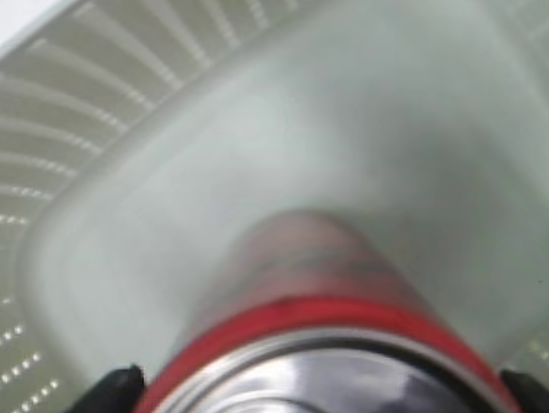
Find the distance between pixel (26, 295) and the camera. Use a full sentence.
Pixel (26, 295) has a depth from the camera of 21.8 centimetres.
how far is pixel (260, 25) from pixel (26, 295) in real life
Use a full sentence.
Pixel (260, 25) lies at a distance from pixel (26, 295) of about 10.7 centimetres.
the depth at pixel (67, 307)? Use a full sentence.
Looking through the camera, pixel (67, 307) is about 22.2 centimetres away.
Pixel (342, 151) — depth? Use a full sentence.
The depth at pixel (342, 151) is 22.0 centimetres.
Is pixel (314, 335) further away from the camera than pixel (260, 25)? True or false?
false
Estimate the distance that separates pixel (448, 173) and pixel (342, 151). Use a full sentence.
Pixel (448, 173) and pixel (342, 151) sit about 3.4 centimetres from each other.
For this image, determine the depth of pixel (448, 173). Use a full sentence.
The distance between the lens and pixel (448, 173) is 22.1 centimetres.
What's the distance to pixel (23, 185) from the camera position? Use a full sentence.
Looking through the camera, pixel (23, 185) is about 21.0 centimetres away.
